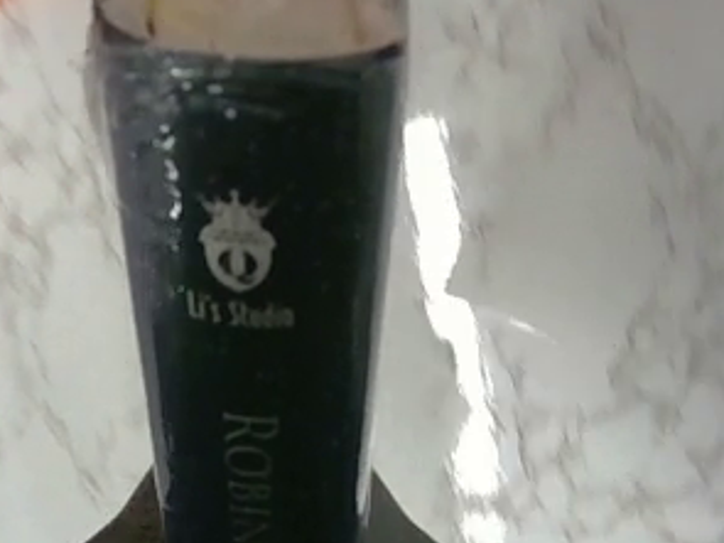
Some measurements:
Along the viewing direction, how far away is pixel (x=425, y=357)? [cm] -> 38.3 centimeters
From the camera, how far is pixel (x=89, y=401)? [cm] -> 45.5 centimeters
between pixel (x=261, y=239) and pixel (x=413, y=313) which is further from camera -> pixel (x=413, y=313)
